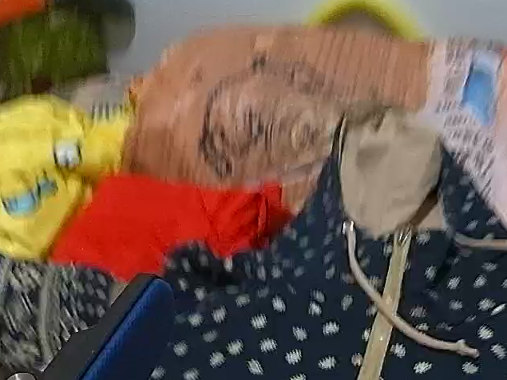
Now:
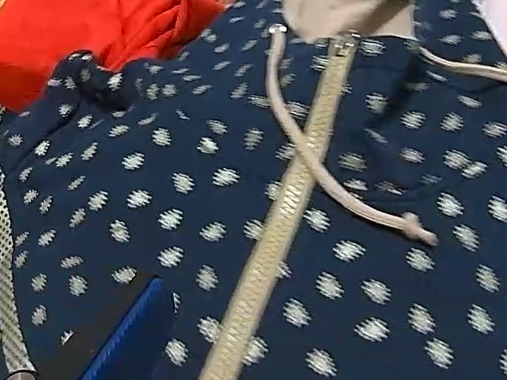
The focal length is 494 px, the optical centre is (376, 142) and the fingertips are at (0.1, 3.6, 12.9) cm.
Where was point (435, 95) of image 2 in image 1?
[466, 265]
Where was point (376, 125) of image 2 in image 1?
[431, 288]
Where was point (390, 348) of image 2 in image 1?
out of view
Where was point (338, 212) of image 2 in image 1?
[412, 345]
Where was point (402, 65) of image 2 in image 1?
[443, 248]
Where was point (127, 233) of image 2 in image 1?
[261, 368]
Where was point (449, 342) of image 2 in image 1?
out of view
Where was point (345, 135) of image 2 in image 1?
[410, 296]
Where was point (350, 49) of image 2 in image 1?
[407, 239]
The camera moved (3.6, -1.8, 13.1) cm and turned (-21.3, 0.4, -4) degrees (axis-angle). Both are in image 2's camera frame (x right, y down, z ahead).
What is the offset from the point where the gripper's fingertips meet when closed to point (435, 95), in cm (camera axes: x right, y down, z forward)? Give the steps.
Match in image 1: (466, 265)
Lens distortion: too large to triangulate
Depth: about 28.4 cm
Right of the camera = (x - centre x) * depth / focal length = (435 - 376) * 28.4 / 494 = 3.4 cm
Down from the camera = (y - centre y) * depth / focal length = (95 - 142) * 28.4 / 494 = -2.7 cm
From the fingertips = (right, down, depth) - fingertips = (3.4, -2.7, 28.4) - (0.1, 3.6, 12.9) = (3.3, -6.3, 15.5) cm
Between the fingers? no
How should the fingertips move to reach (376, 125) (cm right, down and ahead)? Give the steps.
Match in image 1: (431, 288)
Lens distortion: small
With the camera's turn undone = (431, 288) rotated by (21.3, -0.4, 4) degrees = (422, 104)
Parallax in x = 422 - 376 = 46 px
Pixels from centre = 422 - 376 = 46 px
Depth = (focal length * move right - pixels from centre * move ahead) / parallax = (494 * 3.6 - 46 * 13.1) / 46 = (1778.4 - 602.6) / 46 = 1175.8 / 46 = 25.6 cm
Right of the camera = (x - centre x) * depth / focal length = (376 - 376) * 25.6 / 494 = 0.0 cm
Down from the camera = (y - centre y) * depth / focal length = (125 - 142) * 25.6 / 494 = -0.9 cm
From the fingertips = (right, down, depth) - fingertips = (0.0, -0.9, 25.6) - (0.1, 3.6, 12.9) = (-0.1, -4.5, 12.7) cm
Between the fingers? no
